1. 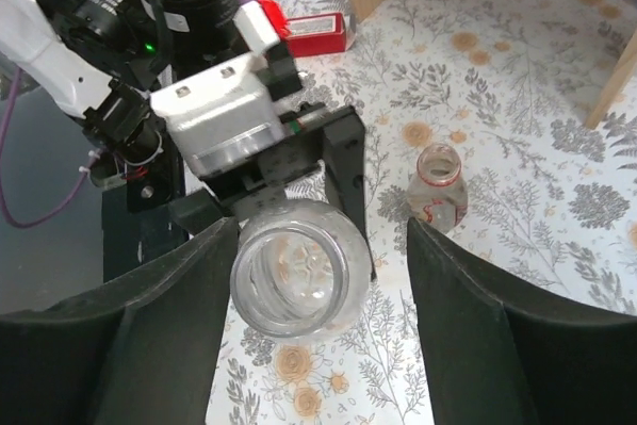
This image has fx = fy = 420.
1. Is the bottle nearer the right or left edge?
Right.
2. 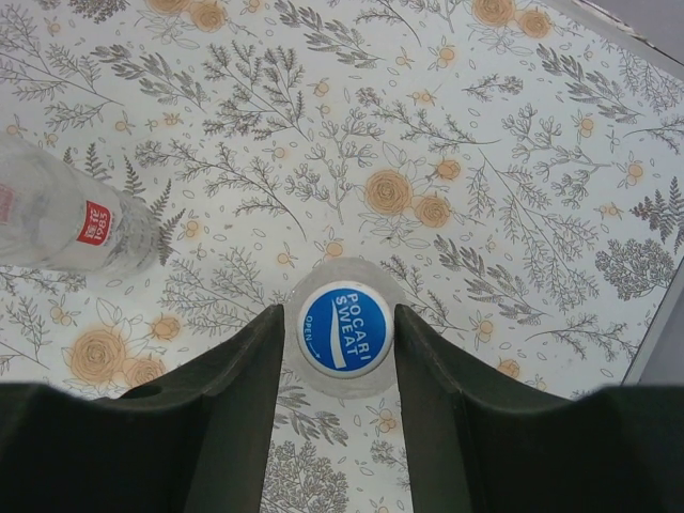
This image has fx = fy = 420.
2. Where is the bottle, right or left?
Left.
